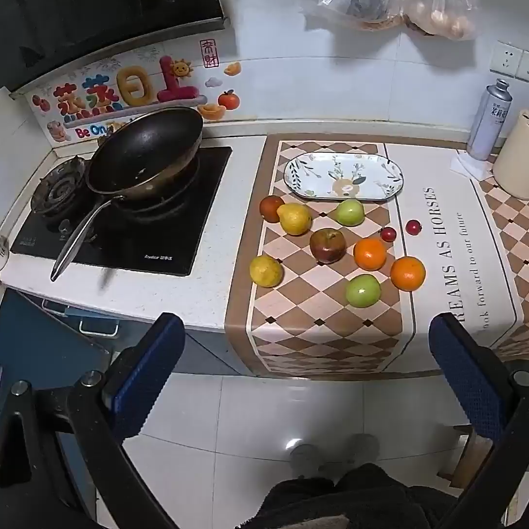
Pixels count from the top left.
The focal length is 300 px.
To push the black frying pan at pixel (139, 159) off the nearer of the photo's left and right edges, which side of it do I poke, left or right?
right
Which vertical rule-of-thirds line is the stove at pixel (147, 236) nearer to: left or right?
left
If the lemon at pixel (266, 271) were moved slightly leftward in the frame, would it get farther from the stove at pixel (147, 236) in the image?
no
